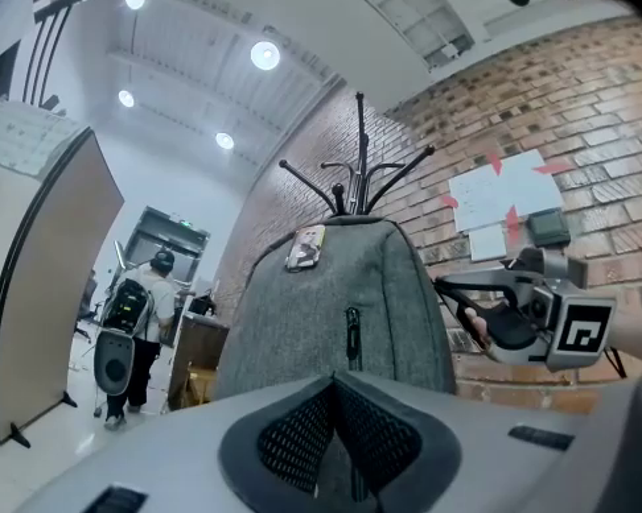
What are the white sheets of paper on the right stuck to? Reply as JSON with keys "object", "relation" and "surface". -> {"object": "white sheets of paper", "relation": "on", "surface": "brick wall"}
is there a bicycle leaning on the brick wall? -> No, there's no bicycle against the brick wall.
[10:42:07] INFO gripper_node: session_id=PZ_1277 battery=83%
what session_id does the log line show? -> The session_id is PZ_1277.
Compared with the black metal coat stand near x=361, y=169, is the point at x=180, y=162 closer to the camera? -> Nope.
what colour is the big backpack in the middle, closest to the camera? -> Grey
